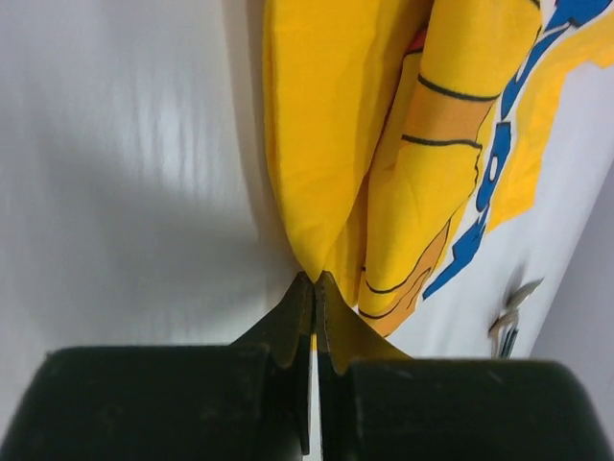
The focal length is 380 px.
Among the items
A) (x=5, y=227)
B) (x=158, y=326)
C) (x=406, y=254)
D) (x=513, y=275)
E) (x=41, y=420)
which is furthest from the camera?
(x=513, y=275)

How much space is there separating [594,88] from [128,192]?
0.399 meters

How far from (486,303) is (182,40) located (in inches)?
13.71

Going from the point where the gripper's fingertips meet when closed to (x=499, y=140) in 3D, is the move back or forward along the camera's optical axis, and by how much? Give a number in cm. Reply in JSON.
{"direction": "forward", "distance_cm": 7.8}

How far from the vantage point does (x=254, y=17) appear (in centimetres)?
10.0

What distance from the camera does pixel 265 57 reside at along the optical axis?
0.104 meters

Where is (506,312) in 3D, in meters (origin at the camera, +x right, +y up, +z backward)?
(0.214, -0.090, -0.409)

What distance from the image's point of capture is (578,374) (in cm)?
62.5

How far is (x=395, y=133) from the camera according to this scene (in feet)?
0.439

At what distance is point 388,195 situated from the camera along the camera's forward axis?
0.454ft

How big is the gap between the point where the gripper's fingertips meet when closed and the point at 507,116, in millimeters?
164

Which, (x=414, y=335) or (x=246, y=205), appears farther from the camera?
(x=414, y=335)

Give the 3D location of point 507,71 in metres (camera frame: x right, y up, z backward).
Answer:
(0.066, 0.053, -0.124)

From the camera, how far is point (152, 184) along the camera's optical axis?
99mm

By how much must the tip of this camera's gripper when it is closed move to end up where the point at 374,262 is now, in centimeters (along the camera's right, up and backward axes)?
(2.4, 0.7, -0.1)

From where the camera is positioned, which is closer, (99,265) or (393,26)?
(99,265)

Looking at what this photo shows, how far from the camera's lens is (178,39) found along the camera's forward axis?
0.295 ft

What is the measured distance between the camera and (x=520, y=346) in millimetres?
581

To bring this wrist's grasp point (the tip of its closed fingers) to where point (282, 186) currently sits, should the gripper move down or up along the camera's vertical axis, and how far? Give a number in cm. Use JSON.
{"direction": "up", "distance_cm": 3.4}

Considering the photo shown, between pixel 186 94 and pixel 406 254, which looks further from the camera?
pixel 406 254

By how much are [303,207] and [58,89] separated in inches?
2.98

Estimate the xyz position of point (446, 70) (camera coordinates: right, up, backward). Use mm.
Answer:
(42, 51, -117)

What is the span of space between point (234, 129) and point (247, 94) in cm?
1.0

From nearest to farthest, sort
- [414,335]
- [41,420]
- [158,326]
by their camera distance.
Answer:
1. [41,420]
2. [158,326]
3. [414,335]

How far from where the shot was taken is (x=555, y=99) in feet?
0.835

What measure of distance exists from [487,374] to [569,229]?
566 mm
